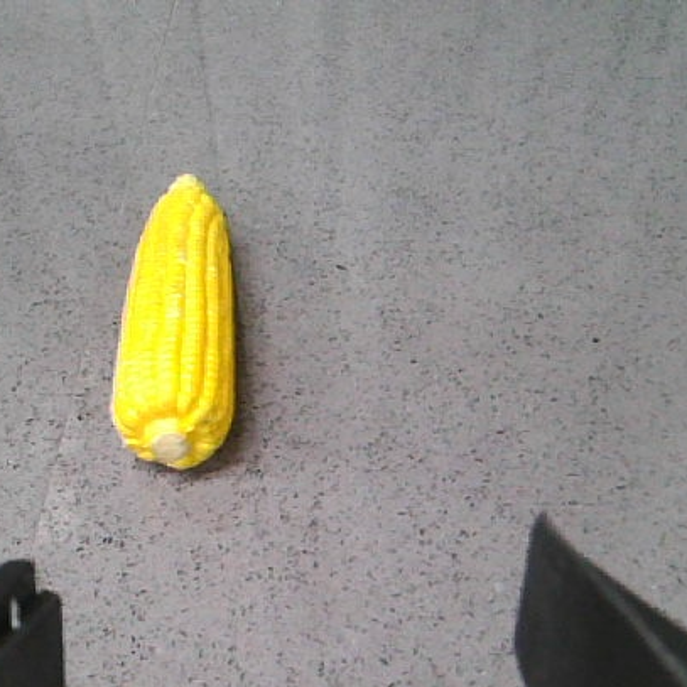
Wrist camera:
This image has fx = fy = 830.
Input: How far away from the viewer does the bright yellow corn cob at <174, 389> sit?
Options: 55.1 centimetres | 31.5 centimetres
Output: 31.5 centimetres
Input: Would a 11 centimetres slot accommodate the bright yellow corn cob at <174, 389> widthwise?
Options: Yes | No
Output: Yes
